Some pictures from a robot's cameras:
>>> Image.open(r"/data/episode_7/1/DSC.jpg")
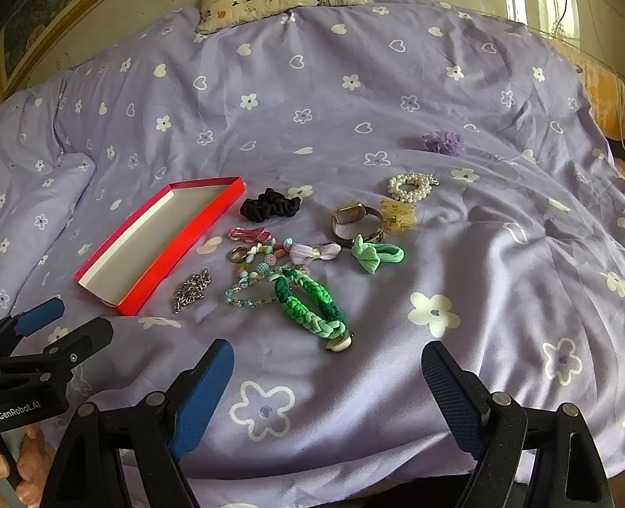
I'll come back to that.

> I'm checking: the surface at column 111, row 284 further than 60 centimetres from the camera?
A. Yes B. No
B
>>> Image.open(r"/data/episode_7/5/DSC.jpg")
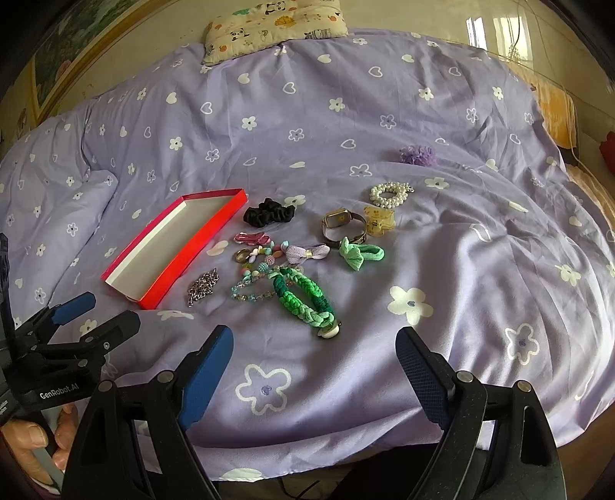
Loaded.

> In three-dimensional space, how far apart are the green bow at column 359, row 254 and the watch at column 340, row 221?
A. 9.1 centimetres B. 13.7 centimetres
A
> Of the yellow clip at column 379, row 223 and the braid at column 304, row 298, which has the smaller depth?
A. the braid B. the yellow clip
A
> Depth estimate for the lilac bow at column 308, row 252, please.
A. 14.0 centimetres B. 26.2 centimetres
B
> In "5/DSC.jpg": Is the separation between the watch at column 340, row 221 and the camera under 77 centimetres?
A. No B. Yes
B
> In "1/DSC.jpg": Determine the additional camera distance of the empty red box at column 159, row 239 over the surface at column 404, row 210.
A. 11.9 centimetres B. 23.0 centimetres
A
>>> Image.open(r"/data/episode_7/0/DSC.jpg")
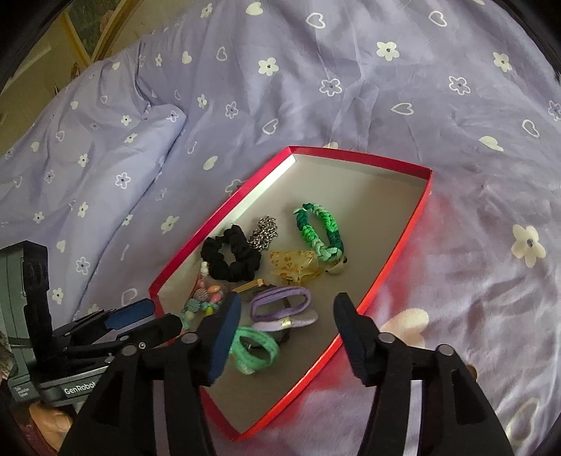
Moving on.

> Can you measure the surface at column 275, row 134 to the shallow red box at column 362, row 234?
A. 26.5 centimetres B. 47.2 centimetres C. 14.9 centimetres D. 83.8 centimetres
A
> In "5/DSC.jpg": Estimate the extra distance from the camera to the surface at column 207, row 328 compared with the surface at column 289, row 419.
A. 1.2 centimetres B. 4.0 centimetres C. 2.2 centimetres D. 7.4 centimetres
D
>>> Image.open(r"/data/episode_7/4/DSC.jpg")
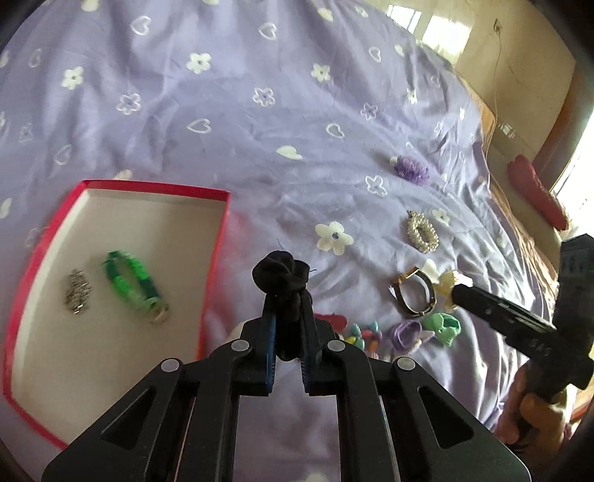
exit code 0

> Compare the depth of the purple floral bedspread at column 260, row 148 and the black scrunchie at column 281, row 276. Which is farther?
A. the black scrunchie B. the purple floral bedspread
B
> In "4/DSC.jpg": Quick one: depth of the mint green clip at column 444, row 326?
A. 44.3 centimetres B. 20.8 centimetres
B
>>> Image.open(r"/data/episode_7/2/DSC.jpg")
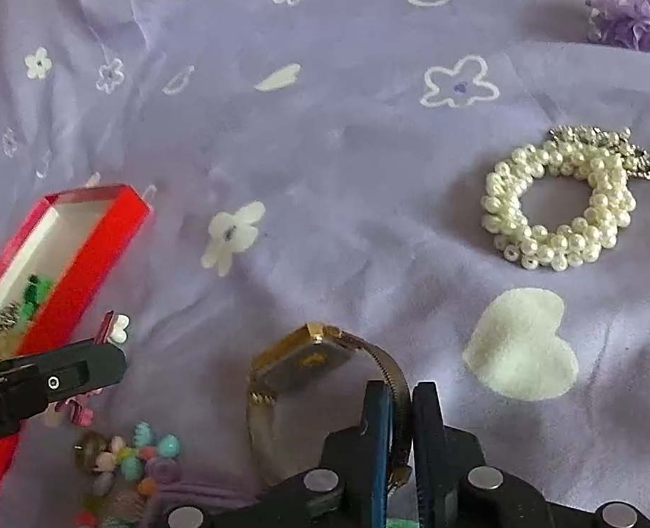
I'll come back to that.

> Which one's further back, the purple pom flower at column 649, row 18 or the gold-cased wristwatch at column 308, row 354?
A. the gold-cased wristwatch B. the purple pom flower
B
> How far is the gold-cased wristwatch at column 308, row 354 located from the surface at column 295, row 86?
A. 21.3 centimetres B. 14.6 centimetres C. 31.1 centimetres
A
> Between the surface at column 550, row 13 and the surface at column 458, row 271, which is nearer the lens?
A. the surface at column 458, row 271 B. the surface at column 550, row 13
A
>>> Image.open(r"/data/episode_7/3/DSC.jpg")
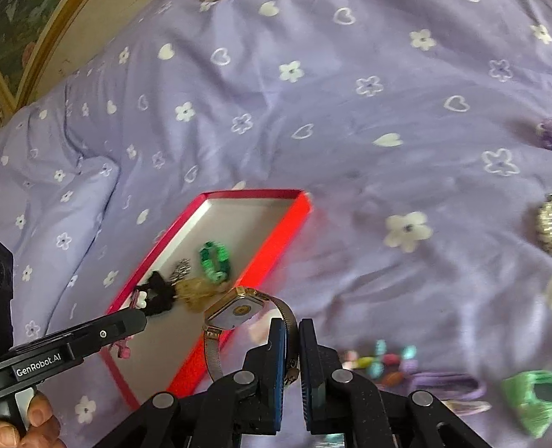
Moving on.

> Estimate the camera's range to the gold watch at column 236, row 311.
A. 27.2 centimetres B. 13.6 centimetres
B
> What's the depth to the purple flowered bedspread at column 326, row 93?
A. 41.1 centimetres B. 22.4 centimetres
A
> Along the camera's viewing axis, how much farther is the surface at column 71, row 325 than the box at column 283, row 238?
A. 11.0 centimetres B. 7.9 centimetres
A
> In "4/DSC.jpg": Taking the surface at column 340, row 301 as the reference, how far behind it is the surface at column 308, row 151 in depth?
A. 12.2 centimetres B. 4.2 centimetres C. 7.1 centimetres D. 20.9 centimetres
A
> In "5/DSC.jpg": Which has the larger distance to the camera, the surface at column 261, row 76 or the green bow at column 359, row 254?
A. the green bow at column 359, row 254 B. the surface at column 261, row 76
B
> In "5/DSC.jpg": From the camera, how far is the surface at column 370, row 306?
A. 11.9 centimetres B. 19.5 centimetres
B
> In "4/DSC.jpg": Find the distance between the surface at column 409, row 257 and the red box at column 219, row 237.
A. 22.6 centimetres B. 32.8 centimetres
A
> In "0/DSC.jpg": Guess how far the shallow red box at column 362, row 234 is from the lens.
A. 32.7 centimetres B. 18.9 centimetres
B
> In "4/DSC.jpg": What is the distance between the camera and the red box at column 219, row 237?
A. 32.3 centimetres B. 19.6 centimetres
B
